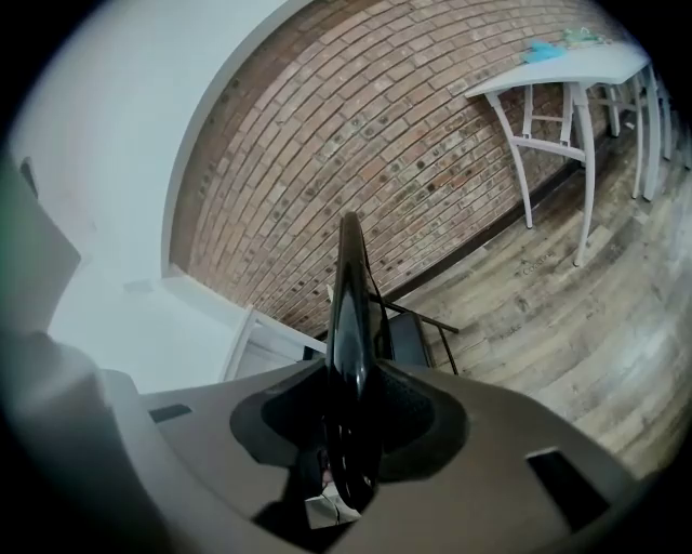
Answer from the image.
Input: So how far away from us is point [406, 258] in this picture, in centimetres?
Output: Point [406, 258] sits about 86.6 cm away.
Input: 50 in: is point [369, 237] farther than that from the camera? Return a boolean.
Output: False
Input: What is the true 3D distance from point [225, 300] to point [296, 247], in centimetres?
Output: ~80.3 cm
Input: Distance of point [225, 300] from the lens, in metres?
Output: 1.078 m.
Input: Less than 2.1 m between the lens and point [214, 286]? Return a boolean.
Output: True
